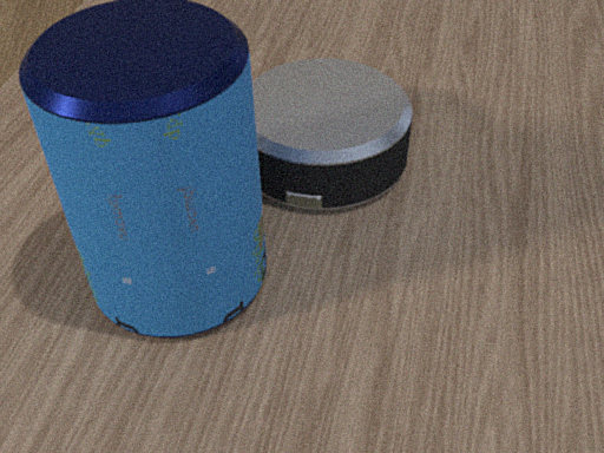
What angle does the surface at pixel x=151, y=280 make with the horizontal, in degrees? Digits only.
90
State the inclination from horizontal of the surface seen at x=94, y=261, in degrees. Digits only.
90
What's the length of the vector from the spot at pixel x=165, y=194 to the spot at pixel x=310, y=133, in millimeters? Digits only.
107
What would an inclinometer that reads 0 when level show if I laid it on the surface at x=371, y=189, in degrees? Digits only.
90
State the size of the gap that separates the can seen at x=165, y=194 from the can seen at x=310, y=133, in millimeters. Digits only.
20
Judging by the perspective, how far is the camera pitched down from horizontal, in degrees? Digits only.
44
